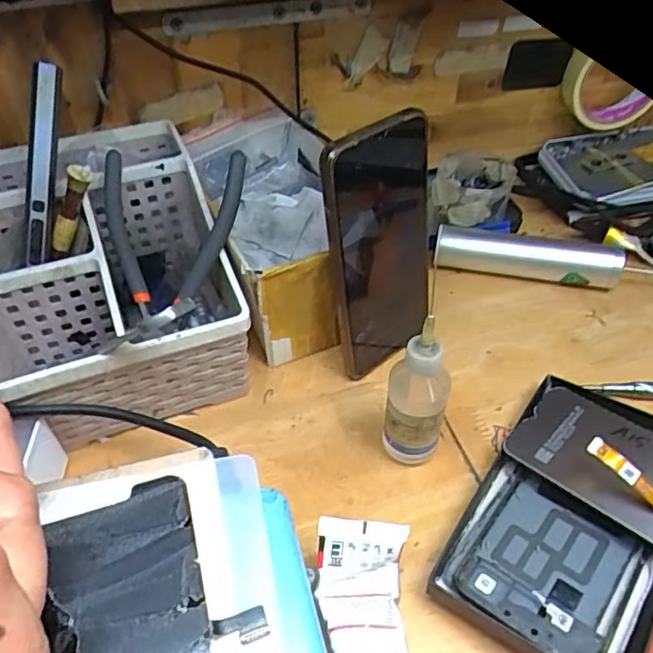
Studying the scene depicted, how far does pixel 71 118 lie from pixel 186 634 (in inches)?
15.21

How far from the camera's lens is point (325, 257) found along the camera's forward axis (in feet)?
1.19

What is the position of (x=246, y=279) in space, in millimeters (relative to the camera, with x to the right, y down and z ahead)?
(-50, -29, 370)

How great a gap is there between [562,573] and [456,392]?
5.25 inches

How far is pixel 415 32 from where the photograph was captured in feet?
1.50

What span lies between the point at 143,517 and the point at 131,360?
0.15 metres

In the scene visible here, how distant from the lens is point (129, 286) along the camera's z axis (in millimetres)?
389

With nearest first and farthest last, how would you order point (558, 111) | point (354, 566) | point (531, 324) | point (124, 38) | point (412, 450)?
point (354, 566), point (412, 450), point (124, 38), point (531, 324), point (558, 111)

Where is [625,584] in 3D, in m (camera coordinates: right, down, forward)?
(0.151, 0.131, 0.302)

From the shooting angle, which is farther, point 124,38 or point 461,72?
point 461,72

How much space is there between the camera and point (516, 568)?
12.31 inches

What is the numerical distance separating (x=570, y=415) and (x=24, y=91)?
42.2 centimetres

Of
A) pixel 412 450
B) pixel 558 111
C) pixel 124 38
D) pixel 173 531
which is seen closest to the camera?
pixel 173 531

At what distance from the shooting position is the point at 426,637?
302 mm

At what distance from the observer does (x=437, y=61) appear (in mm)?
476

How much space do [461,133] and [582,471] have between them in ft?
1.07

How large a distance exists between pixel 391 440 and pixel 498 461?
0.07m

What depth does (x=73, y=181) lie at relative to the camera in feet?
1.23

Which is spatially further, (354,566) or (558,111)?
(558,111)

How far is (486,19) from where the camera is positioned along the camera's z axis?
18.03 inches

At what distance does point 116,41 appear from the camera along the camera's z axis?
16.06 inches

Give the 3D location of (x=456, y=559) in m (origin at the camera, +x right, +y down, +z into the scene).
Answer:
(0.069, 0.123, 0.315)

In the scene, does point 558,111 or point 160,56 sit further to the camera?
point 558,111
